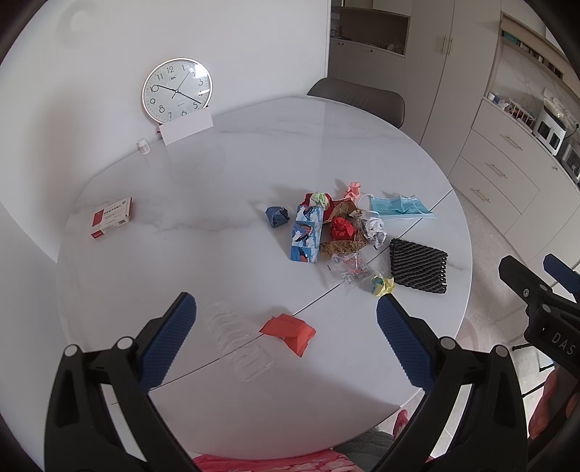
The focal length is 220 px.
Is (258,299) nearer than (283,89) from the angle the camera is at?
Yes

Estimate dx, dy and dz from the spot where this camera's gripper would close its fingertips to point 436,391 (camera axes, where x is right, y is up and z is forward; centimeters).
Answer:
(4.5, -1.2, -8.7)

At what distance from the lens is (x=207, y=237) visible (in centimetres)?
43.3

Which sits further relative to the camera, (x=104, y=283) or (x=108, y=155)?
(x=108, y=155)

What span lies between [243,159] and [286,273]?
0.359 meters

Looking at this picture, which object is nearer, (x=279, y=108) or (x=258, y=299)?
(x=258, y=299)

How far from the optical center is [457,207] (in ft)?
1.603

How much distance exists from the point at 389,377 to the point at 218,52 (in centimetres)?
102.3

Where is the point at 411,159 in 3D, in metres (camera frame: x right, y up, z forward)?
(0.399, 0.246, 0.605)

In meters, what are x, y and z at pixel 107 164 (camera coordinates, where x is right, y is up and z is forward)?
(-0.677, 0.274, 0.616)

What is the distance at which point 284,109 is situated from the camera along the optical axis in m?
0.797

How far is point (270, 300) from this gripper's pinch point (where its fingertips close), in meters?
0.240

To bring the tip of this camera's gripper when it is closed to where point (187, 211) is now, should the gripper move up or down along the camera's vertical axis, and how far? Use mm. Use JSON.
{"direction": "up", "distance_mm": 94}

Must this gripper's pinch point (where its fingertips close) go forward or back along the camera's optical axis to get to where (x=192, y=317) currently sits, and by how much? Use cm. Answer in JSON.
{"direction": "back", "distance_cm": 2.7}

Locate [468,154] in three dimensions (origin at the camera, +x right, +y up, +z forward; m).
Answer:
(1.540, 0.697, 1.328)

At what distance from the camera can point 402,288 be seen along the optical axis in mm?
366

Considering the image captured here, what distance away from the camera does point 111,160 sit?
616 mm

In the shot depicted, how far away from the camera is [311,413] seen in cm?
25.1

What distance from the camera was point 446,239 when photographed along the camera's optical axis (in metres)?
0.429

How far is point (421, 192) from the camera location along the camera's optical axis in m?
0.517

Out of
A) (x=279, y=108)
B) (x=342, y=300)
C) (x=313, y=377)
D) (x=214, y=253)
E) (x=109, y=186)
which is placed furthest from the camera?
(x=279, y=108)

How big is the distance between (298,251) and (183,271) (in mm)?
218

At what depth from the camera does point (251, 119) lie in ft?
2.429

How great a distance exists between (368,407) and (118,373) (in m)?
0.344

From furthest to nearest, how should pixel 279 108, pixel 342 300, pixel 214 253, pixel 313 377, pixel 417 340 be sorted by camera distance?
pixel 279 108
pixel 214 253
pixel 342 300
pixel 313 377
pixel 417 340

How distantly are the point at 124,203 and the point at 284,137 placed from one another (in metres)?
0.506

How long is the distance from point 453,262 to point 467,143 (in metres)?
1.675
